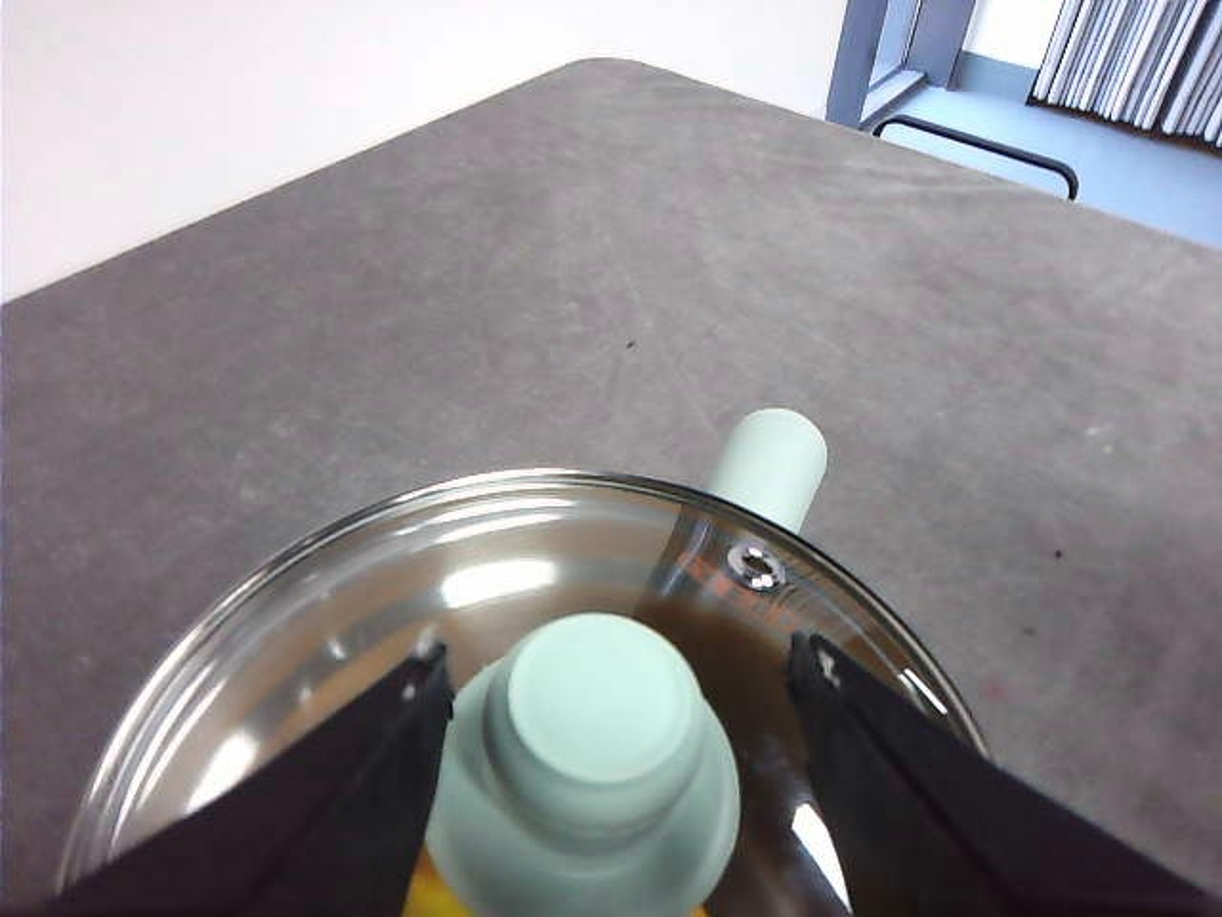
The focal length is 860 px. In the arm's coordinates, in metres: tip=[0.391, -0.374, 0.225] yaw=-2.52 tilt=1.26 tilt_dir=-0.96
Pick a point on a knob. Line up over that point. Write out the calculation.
Knob: pixel (592, 755)
Spot straight below the gripper: (632, 676)
Offset right in the picture: about -0.006 m
Offset up in the picture: about -0.012 m
Picture right, in the arm's axes = (cos(yaw), sin(yaw)) = (cos(-2.52), sin(-2.52)) = (-0.813, -0.582)
Picture up, in the arm's axes = (-sin(yaw), cos(yaw)) = (0.582, -0.813)
Move = offset right * picture right + offset up * picture up = -0.006 * (-0.813, -0.582) + (-0.012) * (0.582, -0.813) = (-0.002, 0.013) m
New position = tip + move = (0.391, -0.374) + (-0.002, 0.013) = (0.389, -0.361) m
Distance to move = sqrt((-0.002)^2 + 0.013^2) = 0.013 m
Already lined up (within 0.02 m)? 0.013 < 0.02, so yes
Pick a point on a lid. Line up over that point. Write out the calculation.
Lid: pixel (382, 593)
Spot straight below the gripper: (632, 676)
Offset right in the picture: about -0.051 m
Offset up in the picture: about 0.049 m
Picture right, in the arm's axes = (cos(yaw), sin(yaw)) = (cos(-2.52), sin(-2.52)) = (-0.813, -0.582)
Picture up, in the arm's axes = (-sin(yaw), cos(yaw)) = (0.582, -0.813)
Move = offset right * picture right + offset up * picture up = -0.051 * (-0.813, -0.582) + 0.049 * (0.582, -0.813) = (0.070, -0.010) m
New position = tip + move = (0.391, -0.374) + (0.070, -0.010) = (0.461, -0.384) m
Distance to move = sqrt(0.070^2 + (-0.010)^2) = 0.071 m
Already lined up (within 0.02 m)? 0.071 >= 0.02, so no
